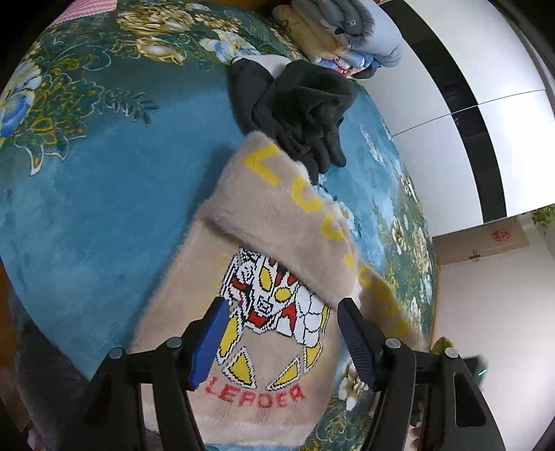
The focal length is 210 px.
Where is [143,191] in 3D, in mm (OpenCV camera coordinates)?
(-157, -60, 201)

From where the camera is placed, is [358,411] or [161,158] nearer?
[161,158]

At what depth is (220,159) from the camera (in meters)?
0.29

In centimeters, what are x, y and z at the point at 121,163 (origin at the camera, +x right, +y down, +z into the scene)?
(-18.6, -9.3, 18.4)

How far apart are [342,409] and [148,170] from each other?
0.54 meters

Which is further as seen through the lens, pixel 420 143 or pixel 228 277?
pixel 420 143

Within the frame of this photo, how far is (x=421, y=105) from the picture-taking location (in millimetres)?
1117

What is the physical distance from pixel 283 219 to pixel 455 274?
3273 mm

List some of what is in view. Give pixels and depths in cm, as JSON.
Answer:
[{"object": "fluffy beige sweater", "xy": [264, 243], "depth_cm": 28.4}, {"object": "crumpled black garment", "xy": [298, 111], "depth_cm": 34.4}, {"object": "teal flowered blanket", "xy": [104, 215], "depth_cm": 16.6}]

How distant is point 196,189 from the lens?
251 millimetres

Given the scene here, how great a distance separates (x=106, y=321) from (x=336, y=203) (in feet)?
1.57

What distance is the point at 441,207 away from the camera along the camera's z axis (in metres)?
1.51

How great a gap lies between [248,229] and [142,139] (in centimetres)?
18.9

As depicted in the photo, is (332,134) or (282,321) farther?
(332,134)

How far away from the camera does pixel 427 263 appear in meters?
1.08

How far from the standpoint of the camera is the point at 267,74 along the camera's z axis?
1.145ft

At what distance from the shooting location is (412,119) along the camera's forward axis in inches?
48.42

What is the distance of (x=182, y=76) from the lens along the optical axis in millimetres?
257
